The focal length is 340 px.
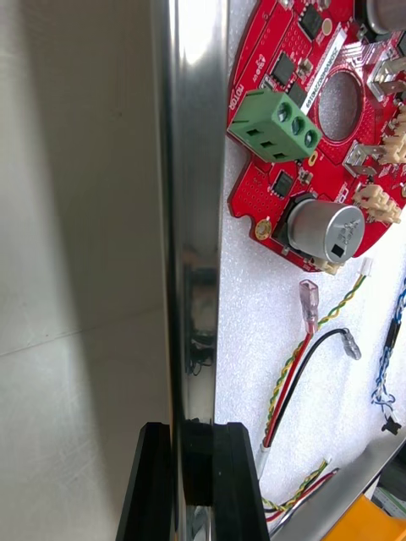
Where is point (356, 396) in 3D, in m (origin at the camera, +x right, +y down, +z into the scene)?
(0.135, 0.106, 0.278)

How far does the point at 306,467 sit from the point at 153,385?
8.24 inches

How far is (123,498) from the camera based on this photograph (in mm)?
160

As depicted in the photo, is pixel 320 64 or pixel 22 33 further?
pixel 320 64

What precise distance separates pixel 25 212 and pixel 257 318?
11.6 cm

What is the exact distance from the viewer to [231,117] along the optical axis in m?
0.114

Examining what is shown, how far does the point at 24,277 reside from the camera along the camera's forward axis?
97 millimetres

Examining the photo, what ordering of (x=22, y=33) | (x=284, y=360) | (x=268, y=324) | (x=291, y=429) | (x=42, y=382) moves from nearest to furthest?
(x=22, y=33) → (x=42, y=382) → (x=268, y=324) → (x=284, y=360) → (x=291, y=429)

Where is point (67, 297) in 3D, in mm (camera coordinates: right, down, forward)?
(-41, 9, 106)

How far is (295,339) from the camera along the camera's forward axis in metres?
0.194

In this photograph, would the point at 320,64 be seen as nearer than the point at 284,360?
Yes

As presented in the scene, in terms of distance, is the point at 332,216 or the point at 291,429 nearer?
the point at 332,216

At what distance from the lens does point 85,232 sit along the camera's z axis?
0.101 m

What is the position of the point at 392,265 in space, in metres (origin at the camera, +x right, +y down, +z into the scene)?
(0.134, -0.004, 0.225)

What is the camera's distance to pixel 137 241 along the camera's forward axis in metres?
0.112

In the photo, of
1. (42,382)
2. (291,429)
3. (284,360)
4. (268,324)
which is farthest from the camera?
(291,429)

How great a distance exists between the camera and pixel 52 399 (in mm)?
118

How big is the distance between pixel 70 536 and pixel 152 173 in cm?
16.4

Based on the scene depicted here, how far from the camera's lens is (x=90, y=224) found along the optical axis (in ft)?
0.333

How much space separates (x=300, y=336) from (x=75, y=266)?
141mm

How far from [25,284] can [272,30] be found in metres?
0.115

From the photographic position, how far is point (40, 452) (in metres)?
0.124

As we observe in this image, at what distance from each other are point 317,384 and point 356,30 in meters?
0.203
